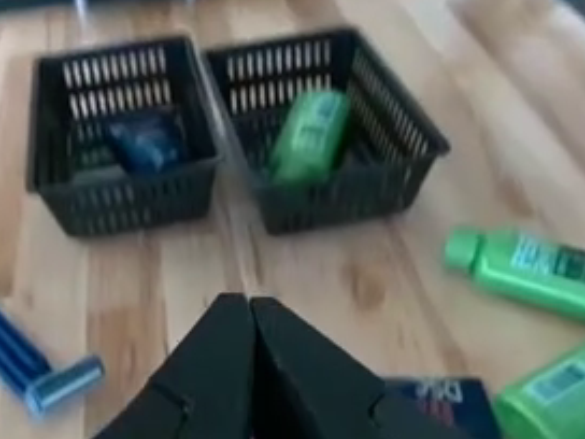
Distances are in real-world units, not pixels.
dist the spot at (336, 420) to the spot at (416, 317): 31.1cm.
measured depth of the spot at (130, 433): 6.3cm.
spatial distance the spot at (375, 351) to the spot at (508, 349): 6.4cm.
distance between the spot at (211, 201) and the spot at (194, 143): 5.1cm.
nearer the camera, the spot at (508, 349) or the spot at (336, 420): The spot at (336, 420).
